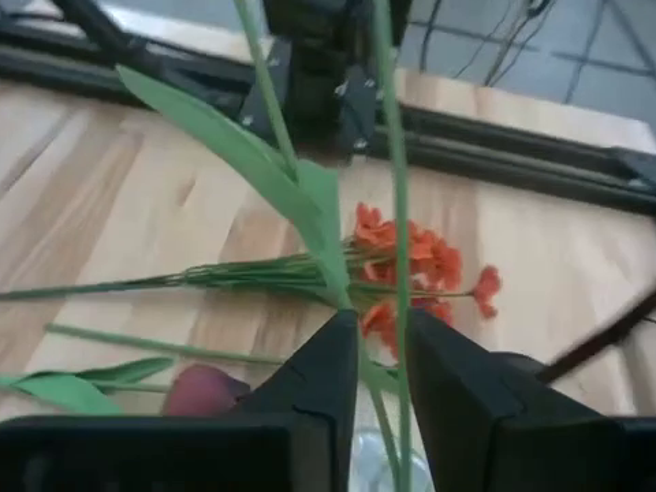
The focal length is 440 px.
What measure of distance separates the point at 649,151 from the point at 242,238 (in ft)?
1.562

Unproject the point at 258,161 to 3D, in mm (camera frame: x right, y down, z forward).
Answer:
(-25, -31, 163)

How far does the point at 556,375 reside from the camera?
8.25 inches

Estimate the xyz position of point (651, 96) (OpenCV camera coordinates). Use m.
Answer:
(1.743, -0.807, 2.333)

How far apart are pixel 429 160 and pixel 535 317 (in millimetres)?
177

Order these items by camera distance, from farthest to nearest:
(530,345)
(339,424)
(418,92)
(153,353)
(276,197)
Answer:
(418,92) → (530,345) → (153,353) → (276,197) → (339,424)

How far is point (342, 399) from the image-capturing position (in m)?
0.067

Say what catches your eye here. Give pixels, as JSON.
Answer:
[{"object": "green stem", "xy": [401, 208]}]

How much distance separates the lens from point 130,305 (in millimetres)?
308

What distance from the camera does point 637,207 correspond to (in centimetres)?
43.6

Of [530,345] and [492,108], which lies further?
[492,108]

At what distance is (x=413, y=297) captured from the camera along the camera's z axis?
12.15 inches

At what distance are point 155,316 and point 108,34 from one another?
0.825 ft

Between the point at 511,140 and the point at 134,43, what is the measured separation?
0.374 m

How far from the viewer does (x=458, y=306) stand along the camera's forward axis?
33.8cm

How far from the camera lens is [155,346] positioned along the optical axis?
0.291 metres

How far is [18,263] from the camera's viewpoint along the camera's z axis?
1.042ft

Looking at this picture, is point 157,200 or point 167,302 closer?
point 167,302
